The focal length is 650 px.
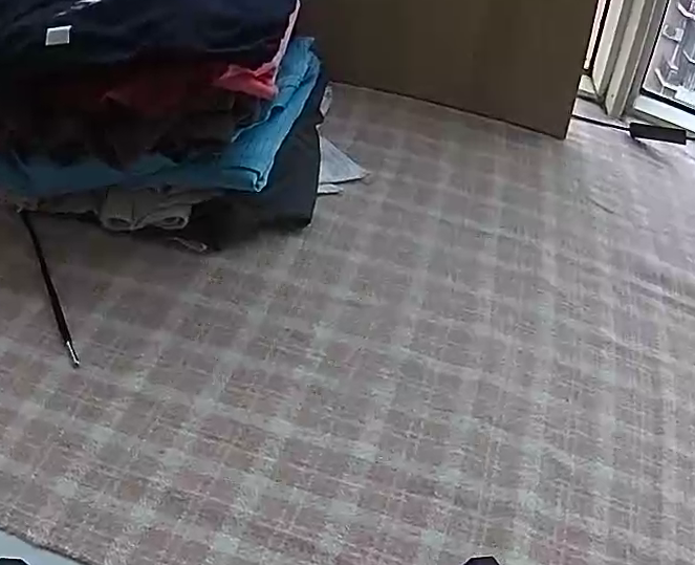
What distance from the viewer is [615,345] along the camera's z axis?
0.395 metres

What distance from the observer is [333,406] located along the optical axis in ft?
1.089

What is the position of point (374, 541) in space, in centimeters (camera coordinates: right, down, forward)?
(1.5, 11.7, 27.7)

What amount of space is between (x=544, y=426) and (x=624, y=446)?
50 millimetres

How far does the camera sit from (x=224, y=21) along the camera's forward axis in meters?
0.342

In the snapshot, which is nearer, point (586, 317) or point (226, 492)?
point (226, 492)

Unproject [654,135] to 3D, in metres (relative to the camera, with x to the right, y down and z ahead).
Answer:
(0.342, -0.172, 0.648)

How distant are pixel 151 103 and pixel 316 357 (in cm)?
17.3

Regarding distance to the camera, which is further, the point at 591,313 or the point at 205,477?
the point at 591,313

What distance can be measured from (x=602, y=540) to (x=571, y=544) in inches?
0.73

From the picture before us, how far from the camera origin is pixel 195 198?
41.5 centimetres

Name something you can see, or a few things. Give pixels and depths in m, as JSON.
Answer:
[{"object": "plaid cloth", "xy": [468, 362], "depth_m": 0.367}]

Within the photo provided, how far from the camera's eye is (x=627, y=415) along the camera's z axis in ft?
1.153

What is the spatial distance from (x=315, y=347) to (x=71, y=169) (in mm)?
195

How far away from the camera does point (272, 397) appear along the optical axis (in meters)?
0.331

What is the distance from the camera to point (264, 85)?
35.8 centimetres

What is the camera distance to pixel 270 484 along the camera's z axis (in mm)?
293

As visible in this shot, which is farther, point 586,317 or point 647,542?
point 586,317
